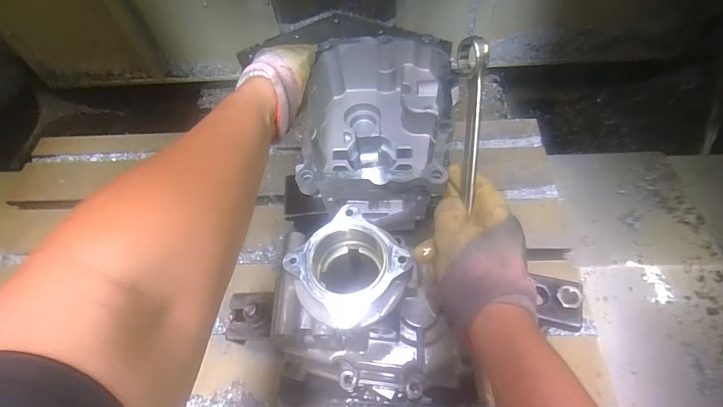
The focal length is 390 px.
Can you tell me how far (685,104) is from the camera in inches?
47.75

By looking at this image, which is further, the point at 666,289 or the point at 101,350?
the point at 666,289

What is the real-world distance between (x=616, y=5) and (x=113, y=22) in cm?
157.4

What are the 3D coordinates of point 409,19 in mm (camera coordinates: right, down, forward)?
(148, -565, 1197)

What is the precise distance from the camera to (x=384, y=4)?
45.62 inches

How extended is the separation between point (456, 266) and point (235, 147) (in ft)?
0.63

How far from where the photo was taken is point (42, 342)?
0.15m

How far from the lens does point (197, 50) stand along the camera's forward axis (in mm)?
1321

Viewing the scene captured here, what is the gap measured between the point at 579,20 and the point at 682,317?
3.166ft

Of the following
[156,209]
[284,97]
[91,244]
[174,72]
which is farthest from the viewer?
[174,72]

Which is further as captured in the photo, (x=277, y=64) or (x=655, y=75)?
(x=655, y=75)

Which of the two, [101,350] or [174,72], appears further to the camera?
[174,72]

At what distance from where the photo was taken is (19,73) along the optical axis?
1371 millimetres

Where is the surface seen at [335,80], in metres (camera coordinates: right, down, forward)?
(-0.037, -0.172, 0.547)

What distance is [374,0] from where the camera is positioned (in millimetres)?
1150

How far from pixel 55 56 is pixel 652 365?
1.86m

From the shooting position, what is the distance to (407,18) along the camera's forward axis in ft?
3.92

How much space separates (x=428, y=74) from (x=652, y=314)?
48.9 centimetres

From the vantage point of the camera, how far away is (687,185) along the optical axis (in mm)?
685

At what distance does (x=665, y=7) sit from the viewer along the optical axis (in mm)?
1122

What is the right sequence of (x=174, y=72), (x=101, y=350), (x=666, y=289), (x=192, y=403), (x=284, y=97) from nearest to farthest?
1. (x=101, y=350)
2. (x=284, y=97)
3. (x=192, y=403)
4. (x=666, y=289)
5. (x=174, y=72)

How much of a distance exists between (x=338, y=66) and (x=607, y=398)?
0.54 metres

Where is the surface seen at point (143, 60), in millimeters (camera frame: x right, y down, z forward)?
(-767, -502, 1371)
